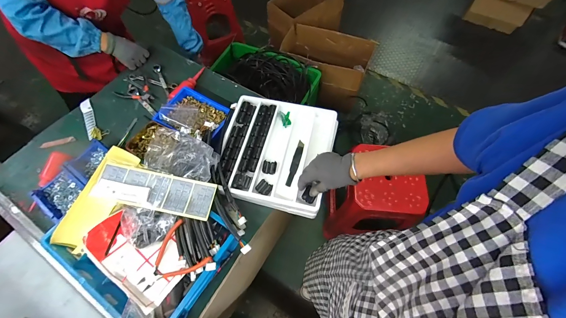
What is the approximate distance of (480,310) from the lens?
186mm

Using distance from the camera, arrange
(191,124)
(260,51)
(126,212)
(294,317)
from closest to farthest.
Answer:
(126,212) < (191,124) < (294,317) < (260,51)

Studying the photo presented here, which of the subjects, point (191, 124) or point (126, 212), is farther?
point (191, 124)

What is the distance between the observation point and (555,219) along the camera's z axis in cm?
17.1

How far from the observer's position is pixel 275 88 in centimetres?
138.1

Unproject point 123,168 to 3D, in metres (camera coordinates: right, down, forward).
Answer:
(-0.381, 0.022, 0.587)

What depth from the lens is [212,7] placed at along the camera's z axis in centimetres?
161.3

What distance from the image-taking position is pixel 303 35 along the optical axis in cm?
160.7

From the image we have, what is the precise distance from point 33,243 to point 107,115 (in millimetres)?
407

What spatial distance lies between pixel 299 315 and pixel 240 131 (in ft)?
3.36

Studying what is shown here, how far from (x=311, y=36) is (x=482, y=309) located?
169.0 cm

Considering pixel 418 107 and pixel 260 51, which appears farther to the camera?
pixel 418 107

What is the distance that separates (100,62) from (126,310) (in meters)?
0.96

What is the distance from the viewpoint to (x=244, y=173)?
639 millimetres

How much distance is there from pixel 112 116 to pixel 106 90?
11.4 centimetres

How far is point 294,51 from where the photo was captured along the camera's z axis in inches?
69.33

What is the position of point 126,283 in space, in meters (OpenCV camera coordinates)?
(-0.322, 0.256, 0.506)

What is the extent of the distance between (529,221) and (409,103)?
1873 millimetres

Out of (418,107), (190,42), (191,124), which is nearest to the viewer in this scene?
(191,124)

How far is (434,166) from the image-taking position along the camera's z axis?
0.45 meters

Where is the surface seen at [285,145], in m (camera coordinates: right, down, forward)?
(0.007, -0.038, 0.684)

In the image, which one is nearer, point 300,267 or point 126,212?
point 126,212

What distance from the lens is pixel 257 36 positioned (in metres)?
2.02
